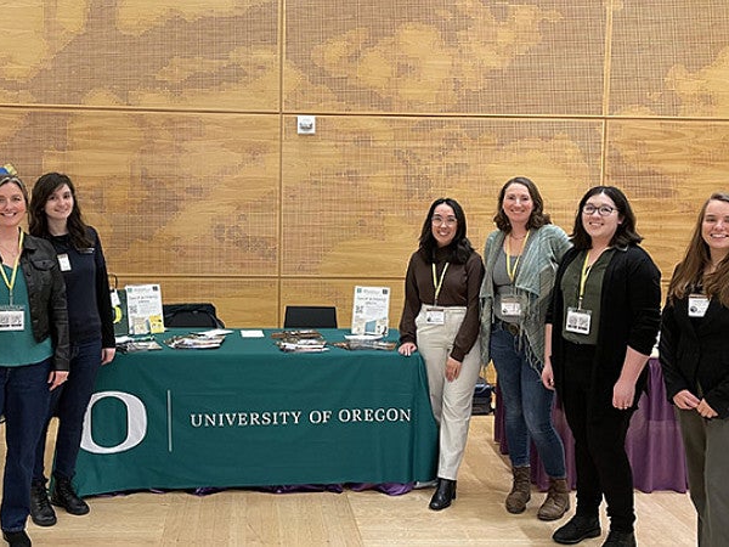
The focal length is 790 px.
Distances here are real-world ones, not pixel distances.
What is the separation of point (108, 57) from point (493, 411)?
3710 millimetres

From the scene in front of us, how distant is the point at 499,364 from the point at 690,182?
326 cm

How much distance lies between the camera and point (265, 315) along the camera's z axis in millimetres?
5937

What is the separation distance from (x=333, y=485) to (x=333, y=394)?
0.50 meters

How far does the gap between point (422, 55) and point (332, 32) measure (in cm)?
69

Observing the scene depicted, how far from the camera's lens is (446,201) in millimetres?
3818

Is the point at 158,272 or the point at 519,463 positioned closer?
the point at 519,463

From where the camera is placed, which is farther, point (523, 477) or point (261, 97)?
point (261, 97)

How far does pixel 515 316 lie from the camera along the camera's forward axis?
363cm

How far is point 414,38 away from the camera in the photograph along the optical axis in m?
5.87

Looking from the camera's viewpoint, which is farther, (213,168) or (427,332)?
(213,168)

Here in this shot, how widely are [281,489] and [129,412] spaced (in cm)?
85

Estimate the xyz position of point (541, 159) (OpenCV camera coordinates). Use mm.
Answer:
(1340, -863, 6089)

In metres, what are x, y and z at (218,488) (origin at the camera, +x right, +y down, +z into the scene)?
(-0.73, 1.07, 3.92)

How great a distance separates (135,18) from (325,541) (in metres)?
4.01

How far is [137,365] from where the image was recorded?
376 cm

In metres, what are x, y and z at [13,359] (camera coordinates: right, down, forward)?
(-1.32, 0.32, 2.91)

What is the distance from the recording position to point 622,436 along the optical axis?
10.6ft

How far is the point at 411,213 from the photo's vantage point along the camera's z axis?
5.99 metres

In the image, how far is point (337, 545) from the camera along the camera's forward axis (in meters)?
3.37

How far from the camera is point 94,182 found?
567cm
